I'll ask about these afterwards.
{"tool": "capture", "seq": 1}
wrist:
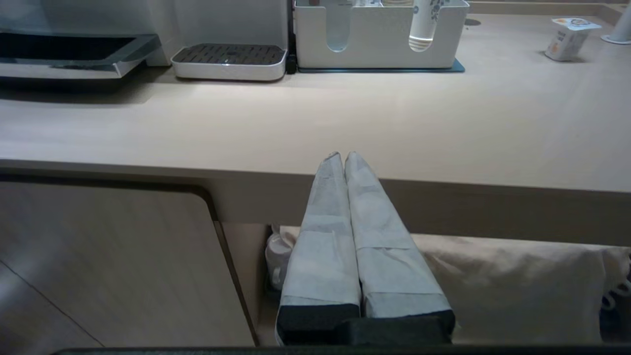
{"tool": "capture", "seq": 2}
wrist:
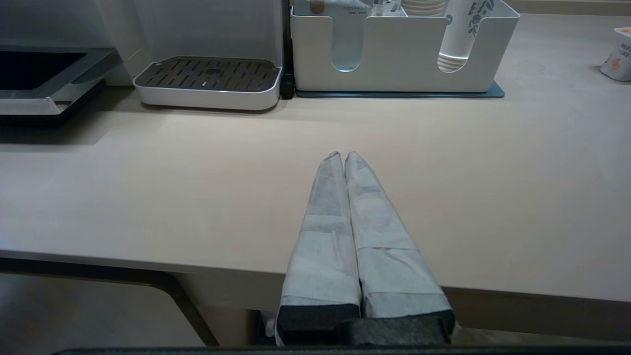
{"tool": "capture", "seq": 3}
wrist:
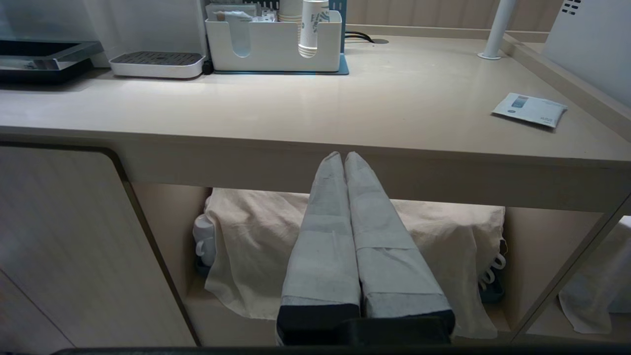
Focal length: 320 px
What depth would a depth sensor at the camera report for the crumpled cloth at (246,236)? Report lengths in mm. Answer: 794
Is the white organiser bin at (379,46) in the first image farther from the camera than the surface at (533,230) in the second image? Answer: yes
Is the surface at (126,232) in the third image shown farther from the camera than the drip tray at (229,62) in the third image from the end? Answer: yes
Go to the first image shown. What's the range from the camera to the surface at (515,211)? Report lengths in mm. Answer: 375
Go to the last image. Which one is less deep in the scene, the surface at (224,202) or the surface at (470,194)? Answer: surface at (470,194)
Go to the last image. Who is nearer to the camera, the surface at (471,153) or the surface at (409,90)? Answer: surface at (471,153)
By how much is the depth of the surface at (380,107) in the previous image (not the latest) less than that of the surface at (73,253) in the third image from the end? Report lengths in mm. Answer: 77
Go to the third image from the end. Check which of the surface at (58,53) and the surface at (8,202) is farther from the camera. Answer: surface at (58,53)
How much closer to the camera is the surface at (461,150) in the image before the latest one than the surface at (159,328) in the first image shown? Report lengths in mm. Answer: 327
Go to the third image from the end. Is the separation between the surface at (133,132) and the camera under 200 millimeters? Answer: no
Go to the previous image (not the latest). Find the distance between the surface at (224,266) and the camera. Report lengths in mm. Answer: 262
